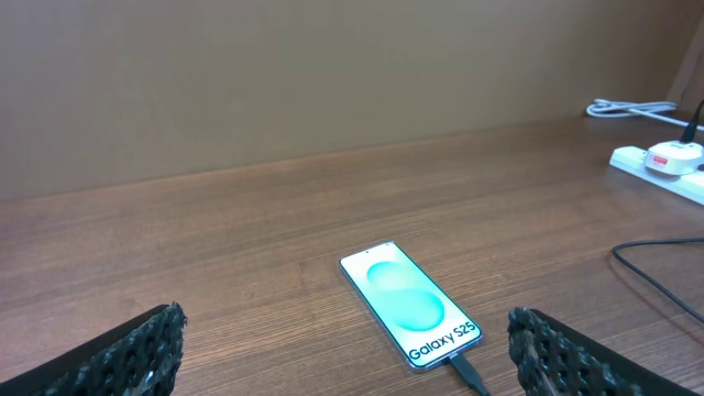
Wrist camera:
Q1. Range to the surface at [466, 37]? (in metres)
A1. 0.627 m

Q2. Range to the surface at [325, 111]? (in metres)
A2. 0.610 m

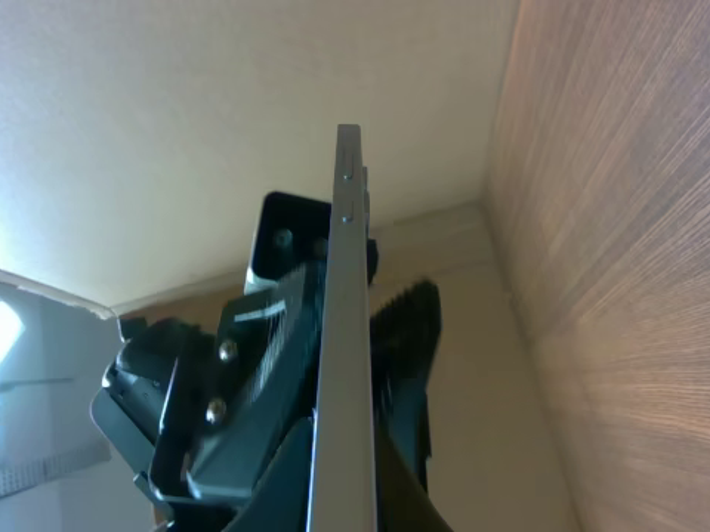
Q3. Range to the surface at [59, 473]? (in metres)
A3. 1.855 m

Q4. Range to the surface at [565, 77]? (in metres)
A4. 0.387 m

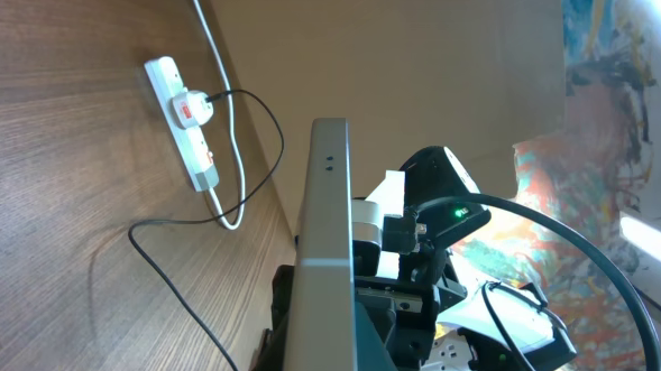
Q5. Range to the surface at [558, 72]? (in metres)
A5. 0.915 m

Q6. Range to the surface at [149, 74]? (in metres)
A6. 0.507 m

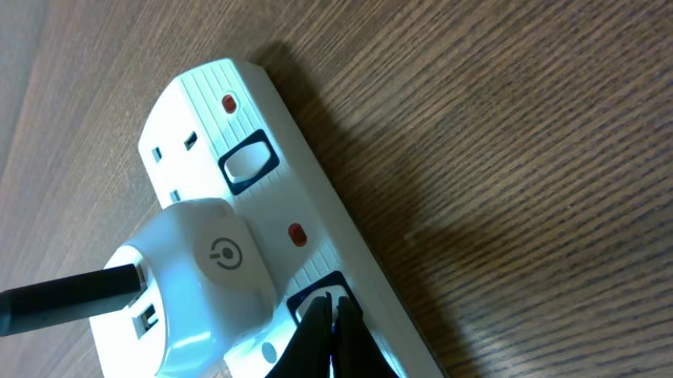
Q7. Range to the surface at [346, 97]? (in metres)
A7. 0.117 m

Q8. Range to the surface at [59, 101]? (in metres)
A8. 0.263 m

